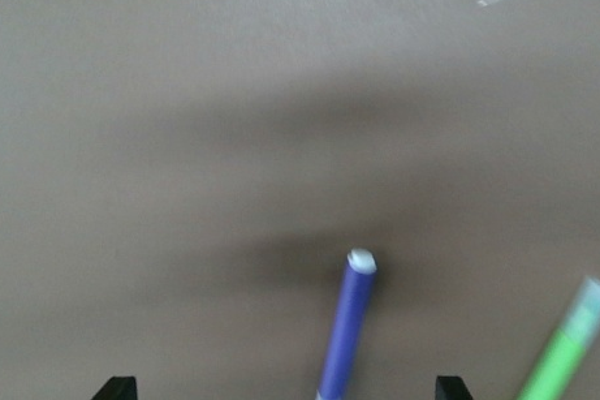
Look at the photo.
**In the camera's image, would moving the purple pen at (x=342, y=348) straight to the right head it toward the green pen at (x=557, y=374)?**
Yes.

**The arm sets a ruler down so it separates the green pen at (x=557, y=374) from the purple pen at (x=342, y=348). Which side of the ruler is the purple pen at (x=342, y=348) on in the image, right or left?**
Left.

